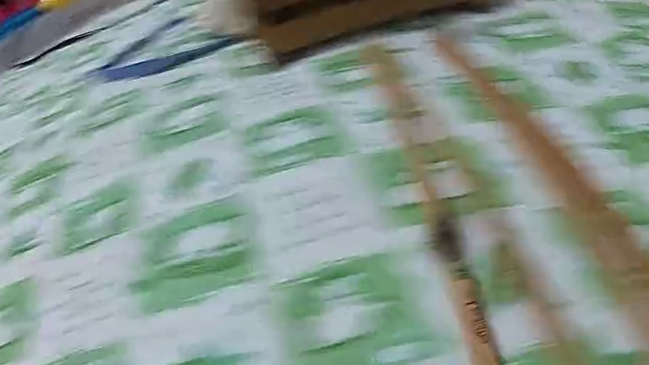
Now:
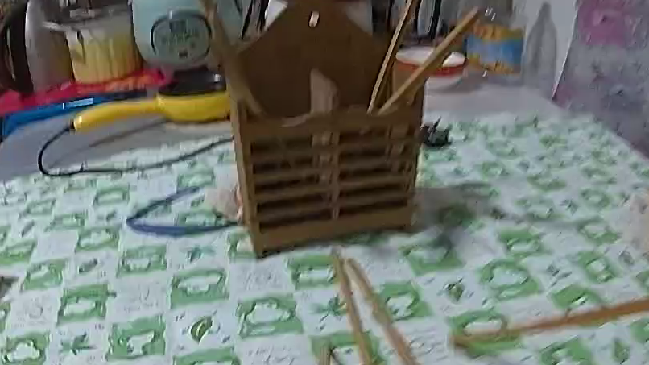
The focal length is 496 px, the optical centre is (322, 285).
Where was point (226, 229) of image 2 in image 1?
[225, 47]
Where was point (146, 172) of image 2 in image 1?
[125, 22]
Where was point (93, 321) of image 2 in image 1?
[45, 207]
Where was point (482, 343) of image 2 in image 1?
[645, 142]
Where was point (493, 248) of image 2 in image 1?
[607, 21]
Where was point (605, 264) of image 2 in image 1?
out of view
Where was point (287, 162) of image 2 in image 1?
out of view
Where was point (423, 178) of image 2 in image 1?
out of view
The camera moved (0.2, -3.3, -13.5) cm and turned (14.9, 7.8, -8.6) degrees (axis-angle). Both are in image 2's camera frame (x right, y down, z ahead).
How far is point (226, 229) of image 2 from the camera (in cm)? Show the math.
In image 1: (225, 47)
Lens distortion: too large to triangulate
Depth by eye ≈ 43.6 cm
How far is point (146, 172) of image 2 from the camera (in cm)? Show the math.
In image 1: (125, 22)
Lens distortion: too large to triangulate
Depth by eye ≈ 54.3 cm
